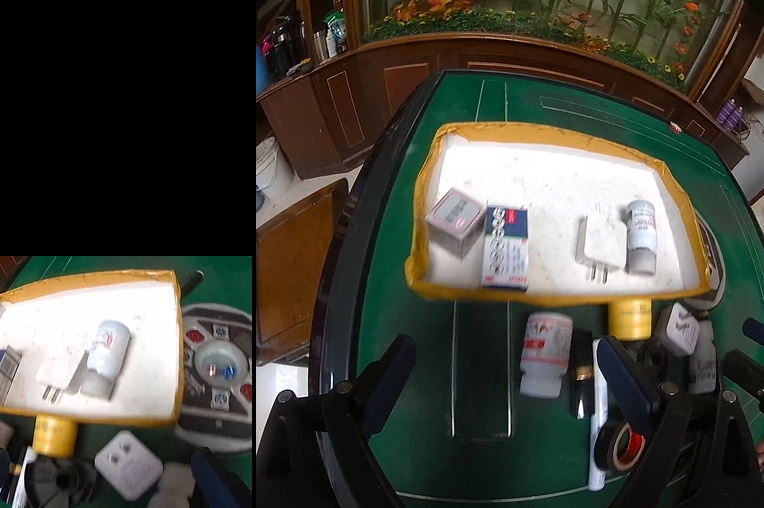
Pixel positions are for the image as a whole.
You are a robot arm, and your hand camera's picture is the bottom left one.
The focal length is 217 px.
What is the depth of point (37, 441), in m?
0.180
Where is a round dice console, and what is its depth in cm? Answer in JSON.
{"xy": [225, 373], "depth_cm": 20.4}
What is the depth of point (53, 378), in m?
0.220
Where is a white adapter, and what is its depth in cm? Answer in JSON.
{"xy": [128, 468], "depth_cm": 16.2}
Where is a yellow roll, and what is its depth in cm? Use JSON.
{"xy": [54, 434], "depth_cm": 17.8}
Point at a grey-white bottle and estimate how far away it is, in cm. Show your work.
Position in the image: (105, 355)
Endpoints: (88, 354), (122, 364)
Size in pixels = sqrt((122 - 88)^2 + (364 - 354)^2) = 35 px
Physical size ≈ 3.4 cm
Depth = focal length * physical size / size in pixels = 217 * 3.4 / 35 = 21.1 cm
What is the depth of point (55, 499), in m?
0.169
